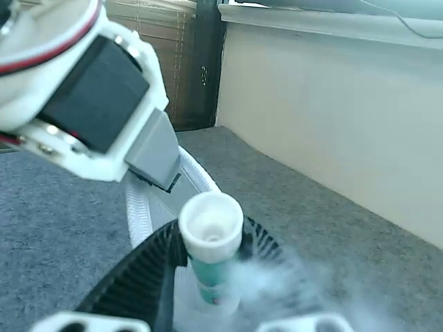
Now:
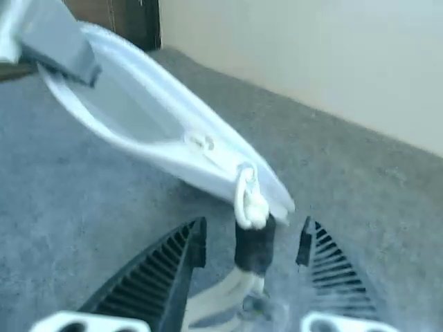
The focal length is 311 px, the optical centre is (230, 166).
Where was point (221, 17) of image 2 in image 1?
[278, 107]
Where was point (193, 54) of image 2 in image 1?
[245, 135]
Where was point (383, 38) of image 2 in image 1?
out of view
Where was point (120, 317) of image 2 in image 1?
on the gripper
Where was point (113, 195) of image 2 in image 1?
hidden
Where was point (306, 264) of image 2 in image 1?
on the gripper
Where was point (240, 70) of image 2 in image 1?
[290, 158]
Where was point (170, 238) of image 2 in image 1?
on the gripper
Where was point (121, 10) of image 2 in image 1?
[185, 89]
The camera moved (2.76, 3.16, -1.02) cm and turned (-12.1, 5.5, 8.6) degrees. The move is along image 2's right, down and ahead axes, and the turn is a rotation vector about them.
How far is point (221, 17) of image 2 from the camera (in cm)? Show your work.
Match in image 1: (278, 107)
Lens distortion: small
With the camera's turn undone = (278, 107) rotated by (12.1, -5.5, -8.6) degrees = (235, 31)
Disparity in x = 235 - 221 = 14 px
Pixels from centre = 235 - 230 = 5 px
Depth = (focal length · move right - pixels from centre · move ahead) / disparity = (311 · 2.76 - 5 · (-1.02)) / 14 = (858.36 - (-5.1)) / 14 = 863.46 / 14 = 61.7 cm
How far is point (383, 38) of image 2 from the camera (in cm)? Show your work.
Match in image 1: out of view, so can't triangulate
Depth by eye ≈ 43.8 cm
